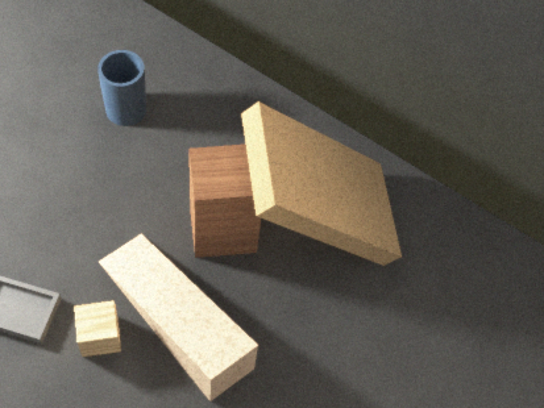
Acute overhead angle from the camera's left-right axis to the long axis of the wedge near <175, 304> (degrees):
50 deg
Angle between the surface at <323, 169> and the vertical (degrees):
48 deg
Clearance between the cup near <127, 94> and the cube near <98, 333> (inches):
9.7 in
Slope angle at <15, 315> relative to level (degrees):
0 deg
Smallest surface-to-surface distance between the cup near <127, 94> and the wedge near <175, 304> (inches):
5.8 in
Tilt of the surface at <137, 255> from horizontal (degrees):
18 deg
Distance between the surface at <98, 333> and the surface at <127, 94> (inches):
11.2 in
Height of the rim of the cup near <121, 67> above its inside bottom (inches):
3.0 in
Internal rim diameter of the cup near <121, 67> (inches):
1.7 in
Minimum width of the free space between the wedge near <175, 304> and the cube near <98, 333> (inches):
0.8 in
